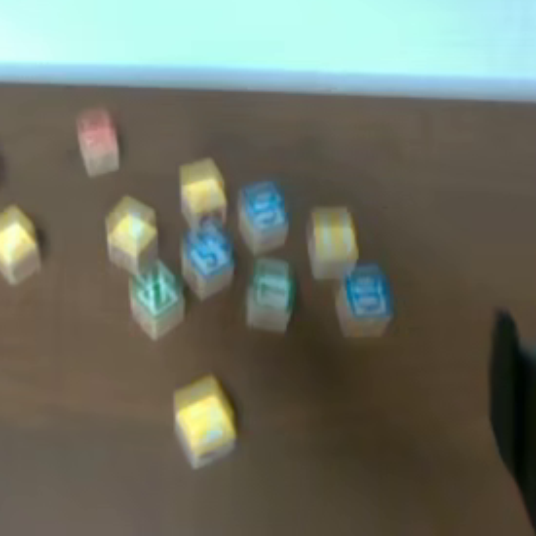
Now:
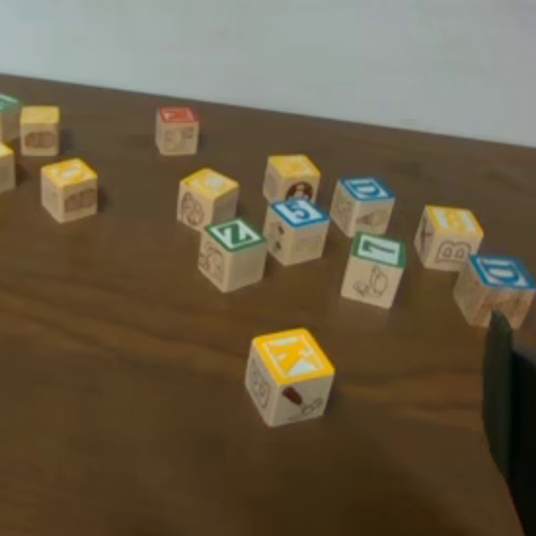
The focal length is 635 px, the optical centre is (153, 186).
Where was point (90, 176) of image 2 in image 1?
[29, 245]
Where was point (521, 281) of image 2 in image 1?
[382, 308]
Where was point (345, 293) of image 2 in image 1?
[250, 323]
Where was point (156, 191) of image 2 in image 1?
[88, 229]
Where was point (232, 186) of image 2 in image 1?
[151, 234]
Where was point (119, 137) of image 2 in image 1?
[48, 156]
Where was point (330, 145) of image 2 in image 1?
[238, 129]
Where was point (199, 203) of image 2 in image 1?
[126, 255]
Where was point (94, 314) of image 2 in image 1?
[55, 382]
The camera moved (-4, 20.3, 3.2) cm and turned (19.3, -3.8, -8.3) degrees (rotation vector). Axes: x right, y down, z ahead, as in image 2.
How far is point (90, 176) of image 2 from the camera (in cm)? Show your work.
Match in image 1: (29, 245)
Lens distortion: small
Corrected for the turn = (29, 245) rotated by (-19.3, 3.8, 8.3) degrees = (39, 456)
Shift in y = 456 - 176 = 280 px
Pixels from centre = 456 - 186 = 270 px
Depth = (focal length * move down - pixels from centre * move ahead) / shift = (635 * 20.3 - 270 * 3.2) / 280 = (12890.5 - 864) / 280 = 12026.5 / 280 = 43.0 cm
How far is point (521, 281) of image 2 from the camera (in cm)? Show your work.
Match in image 1: (382, 308)
Lens distortion: small
Corrected for the turn = (382, 308) rotated by (-19.3, 3.8, 8.3) degrees = (428, 606)
Shift in y = 606 - 281 = 325 px
Pixels from centre = 606 - 186 = 420 px
Depth = (focal length * move down - pixels from centre * move ahead) / shift = (635 * 20.3 - 420 * 3.2) / 325 = (12890.5 - 1344) / 325 = 11546.5 / 325 = 35.5 cm
